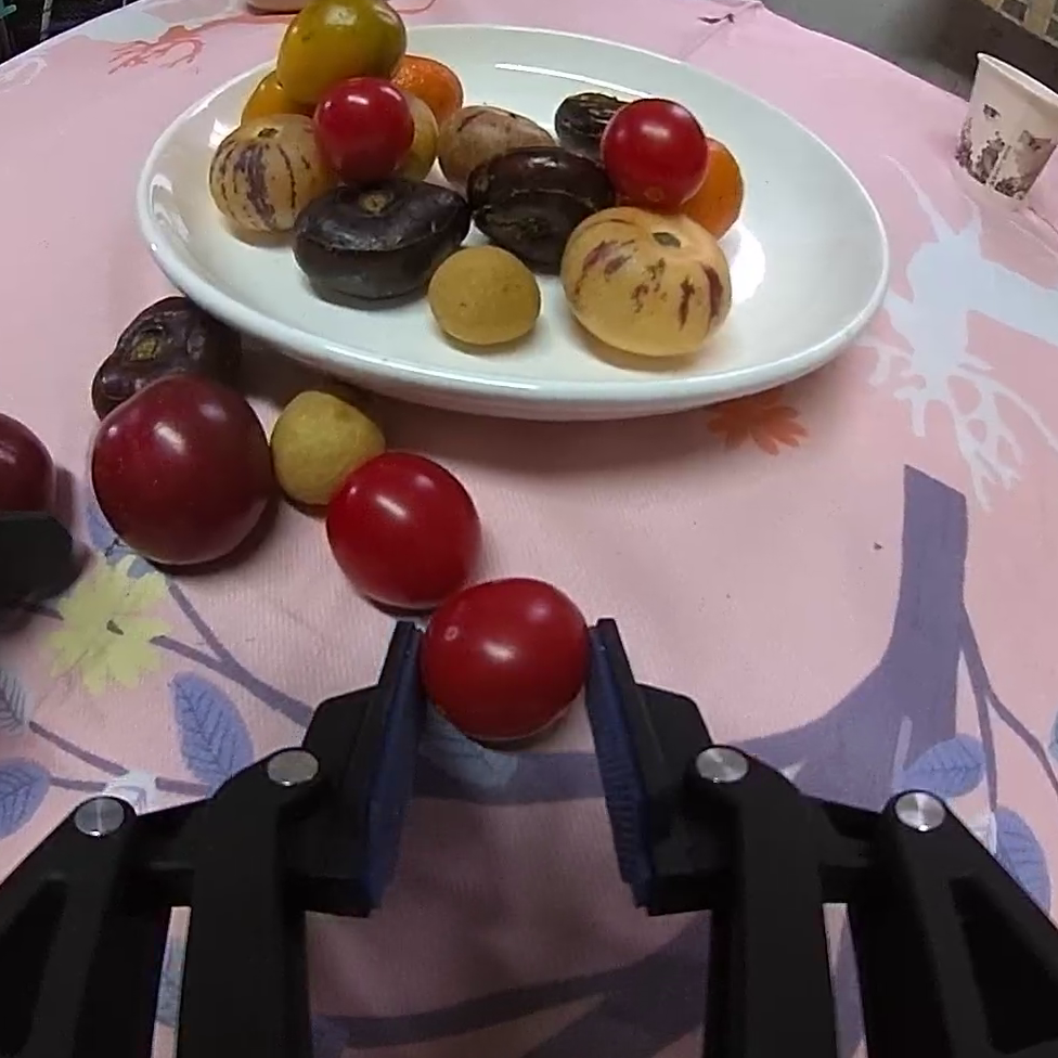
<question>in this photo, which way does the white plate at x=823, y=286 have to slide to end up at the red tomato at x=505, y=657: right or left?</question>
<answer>left</answer>
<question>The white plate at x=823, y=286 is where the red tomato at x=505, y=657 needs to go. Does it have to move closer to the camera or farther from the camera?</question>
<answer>farther</answer>
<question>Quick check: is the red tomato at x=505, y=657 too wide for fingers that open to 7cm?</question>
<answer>No</answer>
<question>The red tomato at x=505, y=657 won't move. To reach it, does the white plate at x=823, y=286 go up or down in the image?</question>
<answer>down</answer>
